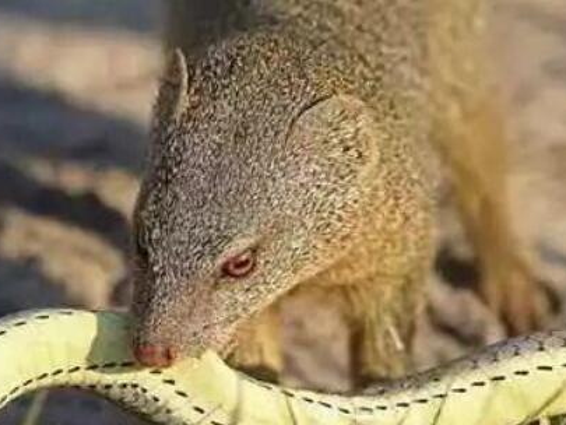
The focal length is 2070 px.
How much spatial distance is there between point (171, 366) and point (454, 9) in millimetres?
1521

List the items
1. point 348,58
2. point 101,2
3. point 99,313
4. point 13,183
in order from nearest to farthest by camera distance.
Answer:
point 99,313
point 348,58
point 13,183
point 101,2

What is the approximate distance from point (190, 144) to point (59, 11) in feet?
9.01

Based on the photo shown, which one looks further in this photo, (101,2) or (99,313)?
(101,2)

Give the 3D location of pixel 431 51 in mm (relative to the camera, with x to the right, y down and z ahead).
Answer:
(279, -304, 3900)

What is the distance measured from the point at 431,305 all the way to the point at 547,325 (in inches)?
9.9

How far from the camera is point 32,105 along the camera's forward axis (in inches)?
204

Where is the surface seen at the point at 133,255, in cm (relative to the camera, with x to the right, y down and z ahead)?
(-21, 6, 293)

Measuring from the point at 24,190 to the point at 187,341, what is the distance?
2.07 meters

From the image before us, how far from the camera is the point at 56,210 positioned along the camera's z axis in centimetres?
471

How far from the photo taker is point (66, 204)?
15.6 feet

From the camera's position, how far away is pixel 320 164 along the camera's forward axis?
3035mm

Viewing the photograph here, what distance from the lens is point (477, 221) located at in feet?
14.8

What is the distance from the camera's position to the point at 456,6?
4030 millimetres

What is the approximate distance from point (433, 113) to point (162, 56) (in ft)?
2.65

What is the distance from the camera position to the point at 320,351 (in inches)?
170

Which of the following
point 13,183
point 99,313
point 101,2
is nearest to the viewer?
point 99,313

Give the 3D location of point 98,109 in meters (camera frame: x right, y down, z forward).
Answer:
(-0.46, -0.26, 5.15)

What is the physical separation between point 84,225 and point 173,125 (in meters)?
1.72

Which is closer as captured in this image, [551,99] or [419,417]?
[419,417]

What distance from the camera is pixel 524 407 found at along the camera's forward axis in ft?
9.03

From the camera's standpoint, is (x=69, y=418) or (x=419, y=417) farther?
(x=69, y=418)

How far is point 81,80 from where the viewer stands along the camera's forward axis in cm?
529
